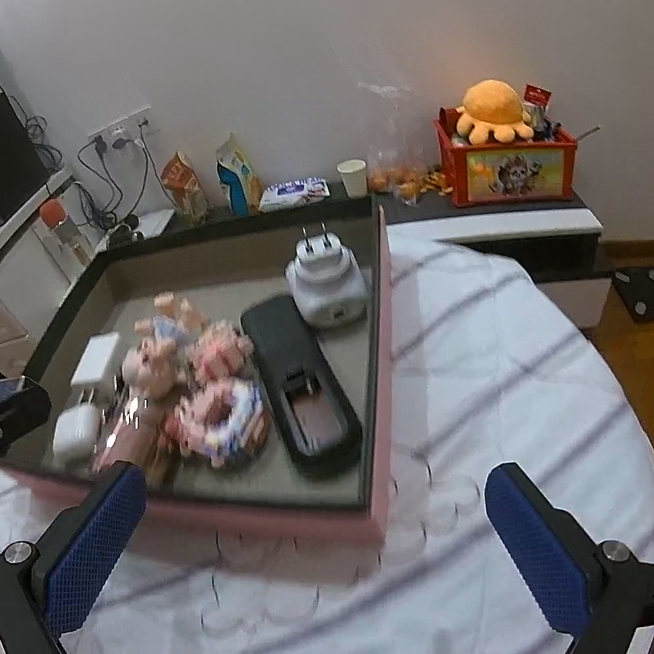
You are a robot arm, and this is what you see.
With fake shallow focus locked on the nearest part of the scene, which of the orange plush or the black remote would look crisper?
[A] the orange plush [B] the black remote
[B]

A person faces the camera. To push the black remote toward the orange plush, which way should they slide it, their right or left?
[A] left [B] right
[A]

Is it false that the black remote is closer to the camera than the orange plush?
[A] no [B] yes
[A]

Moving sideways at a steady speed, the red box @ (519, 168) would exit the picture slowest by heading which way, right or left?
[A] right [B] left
[B]

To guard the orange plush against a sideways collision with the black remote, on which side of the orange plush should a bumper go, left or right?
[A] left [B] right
[A]

